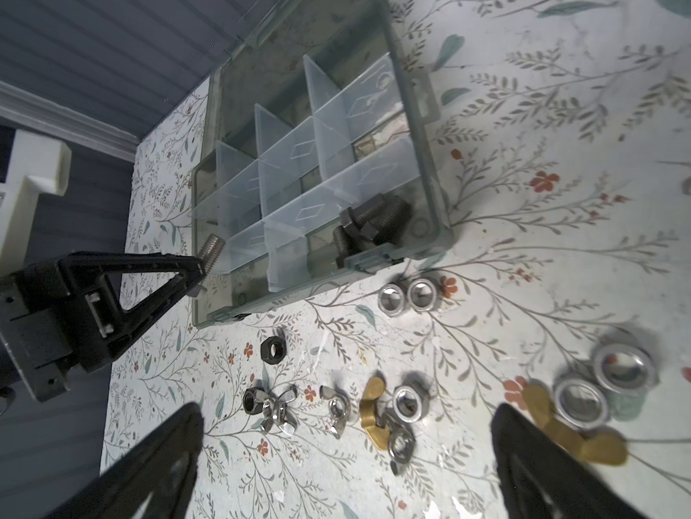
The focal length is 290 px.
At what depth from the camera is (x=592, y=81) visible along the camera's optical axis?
0.178 meters

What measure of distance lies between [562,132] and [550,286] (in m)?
0.093

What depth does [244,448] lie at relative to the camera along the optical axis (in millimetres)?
330

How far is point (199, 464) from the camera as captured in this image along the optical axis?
0.388m

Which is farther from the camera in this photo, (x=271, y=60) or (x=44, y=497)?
(x=44, y=497)

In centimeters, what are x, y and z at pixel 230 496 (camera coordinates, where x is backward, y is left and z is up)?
(-33.3, 12.9, -25.0)

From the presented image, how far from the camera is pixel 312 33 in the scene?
349 millimetres

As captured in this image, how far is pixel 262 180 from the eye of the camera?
277mm

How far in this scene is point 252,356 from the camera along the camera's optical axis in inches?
13.46

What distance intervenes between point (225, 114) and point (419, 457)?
0.483 m

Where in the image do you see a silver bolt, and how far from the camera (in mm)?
(210,249), 240 mm

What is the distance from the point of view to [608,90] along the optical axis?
17.3 centimetres

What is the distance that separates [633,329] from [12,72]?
940 millimetres

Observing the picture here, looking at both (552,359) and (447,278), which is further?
(447,278)

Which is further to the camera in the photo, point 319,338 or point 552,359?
point 319,338

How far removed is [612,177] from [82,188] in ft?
3.001

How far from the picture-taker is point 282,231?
278 millimetres

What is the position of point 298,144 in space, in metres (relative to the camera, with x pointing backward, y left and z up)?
(-0.273, 0.045, 0.102)
